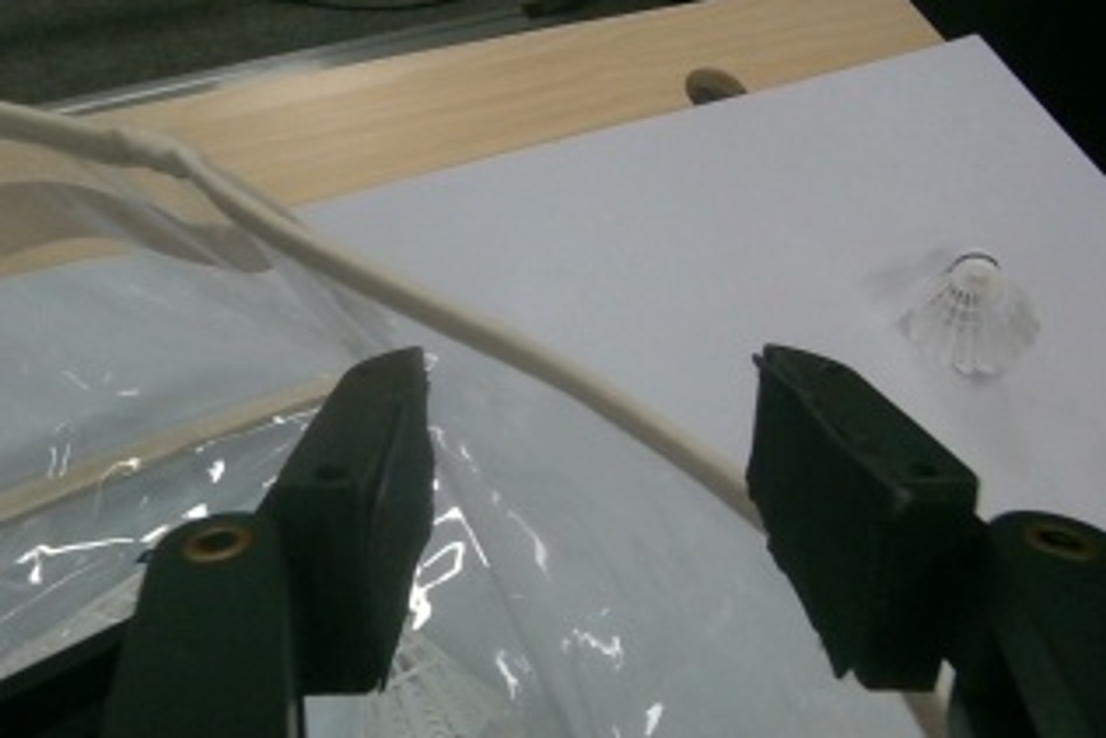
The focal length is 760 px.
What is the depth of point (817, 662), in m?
0.339
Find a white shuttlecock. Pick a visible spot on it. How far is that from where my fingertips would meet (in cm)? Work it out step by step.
Where the fingertips would meet: at (583, 410), depth ≈ 11.4 cm
White shuttlecock: at (974, 327), depth ≈ 44.5 cm
Ahead = object depth - fingertip depth = 44.5 - 11.4 = 33.1 cm
Right of the fingertips ≈ 25.9 cm
Down from the fingertips ≈ -2.7 cm
Straight-line distance = √(ahead² + right² + down²) = √(33.1² + 25.9² + (-2.7)²) = 42.1 cm
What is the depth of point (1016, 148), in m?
0.539
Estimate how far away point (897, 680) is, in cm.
7.6
